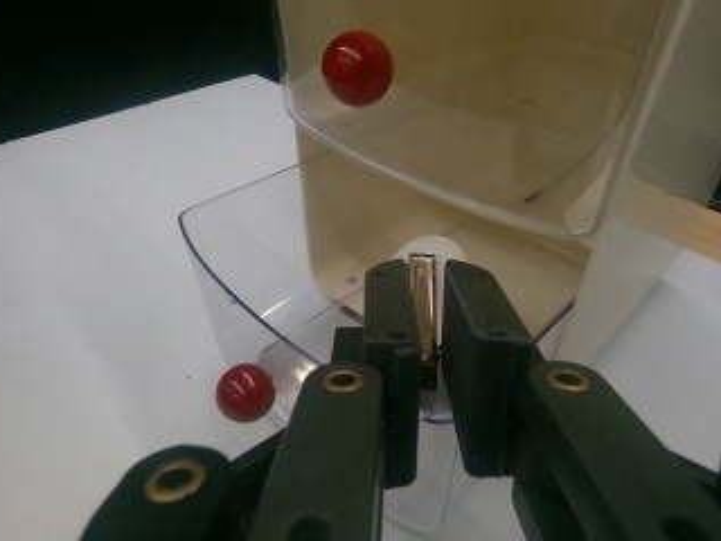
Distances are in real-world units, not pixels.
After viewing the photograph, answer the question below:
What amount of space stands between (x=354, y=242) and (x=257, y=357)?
4.22 inches

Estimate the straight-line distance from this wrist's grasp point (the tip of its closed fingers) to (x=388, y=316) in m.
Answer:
0.032

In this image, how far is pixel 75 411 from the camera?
0.673ft

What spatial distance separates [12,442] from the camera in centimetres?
19.4

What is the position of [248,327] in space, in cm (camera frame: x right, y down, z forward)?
(-3.1, 1.6, 13.9)

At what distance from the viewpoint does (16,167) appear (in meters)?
0.376

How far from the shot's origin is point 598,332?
0.570 ft

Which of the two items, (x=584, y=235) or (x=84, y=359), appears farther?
(x=84, y=359)

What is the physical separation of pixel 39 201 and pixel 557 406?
1.227 feet

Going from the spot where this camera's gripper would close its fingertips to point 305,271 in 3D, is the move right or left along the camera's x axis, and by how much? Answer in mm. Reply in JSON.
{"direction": "left", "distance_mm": 37}

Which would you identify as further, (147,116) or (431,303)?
(147,116)

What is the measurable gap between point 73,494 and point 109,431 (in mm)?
26

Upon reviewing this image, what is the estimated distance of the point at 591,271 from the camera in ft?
0.408

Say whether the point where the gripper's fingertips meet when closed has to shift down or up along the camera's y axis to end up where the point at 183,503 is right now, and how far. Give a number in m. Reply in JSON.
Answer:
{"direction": "down", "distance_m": 0.017}

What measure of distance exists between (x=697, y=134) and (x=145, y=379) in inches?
8.93

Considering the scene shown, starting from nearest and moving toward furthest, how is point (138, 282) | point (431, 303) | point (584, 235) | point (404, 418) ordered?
point (404, 418) < point (431, 303) < point (584, 235) < point (138, 282)

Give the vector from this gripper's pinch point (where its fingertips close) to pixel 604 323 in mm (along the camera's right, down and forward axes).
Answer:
(78, 13, 64)

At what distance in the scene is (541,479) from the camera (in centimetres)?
6.6

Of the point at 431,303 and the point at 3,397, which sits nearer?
the point at 431,303

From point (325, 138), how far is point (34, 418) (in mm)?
166

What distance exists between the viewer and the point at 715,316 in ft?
0.800

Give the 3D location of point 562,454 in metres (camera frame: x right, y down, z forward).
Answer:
(0.024, 0.022, 0.057)

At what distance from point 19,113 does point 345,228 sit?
497 millimetres

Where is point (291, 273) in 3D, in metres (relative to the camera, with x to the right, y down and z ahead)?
(-0.031, 0.002, 0.226)

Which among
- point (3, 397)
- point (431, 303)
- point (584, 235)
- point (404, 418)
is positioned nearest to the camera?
point (404, 418)

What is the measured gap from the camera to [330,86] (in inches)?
4.66

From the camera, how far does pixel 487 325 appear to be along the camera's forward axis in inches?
2.95
